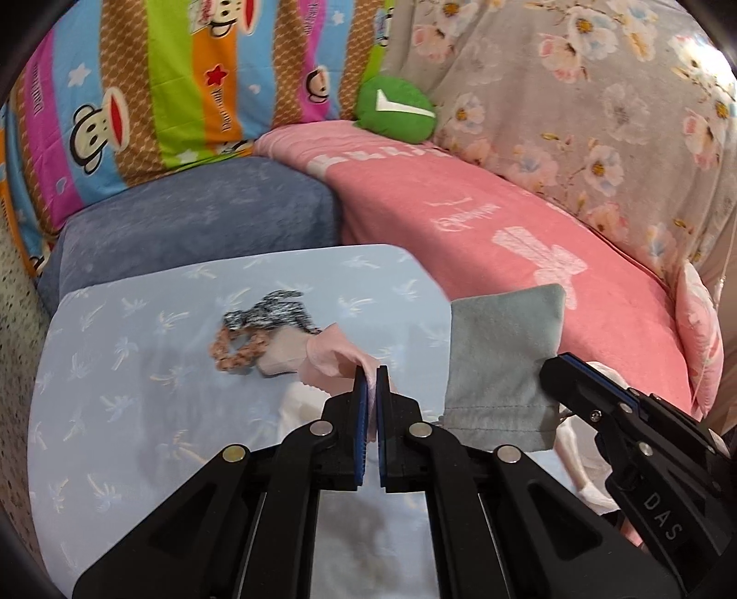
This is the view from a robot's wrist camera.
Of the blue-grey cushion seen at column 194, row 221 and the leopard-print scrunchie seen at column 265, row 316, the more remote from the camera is the blue-grey cushion.
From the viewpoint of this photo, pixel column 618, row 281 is 22 inches away.
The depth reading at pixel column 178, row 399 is 9 inches.
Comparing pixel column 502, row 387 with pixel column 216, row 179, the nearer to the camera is pixel column 502, row 387.
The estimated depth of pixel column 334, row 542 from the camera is 7 inches.
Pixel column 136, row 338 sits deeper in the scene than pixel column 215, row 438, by 2 inches.
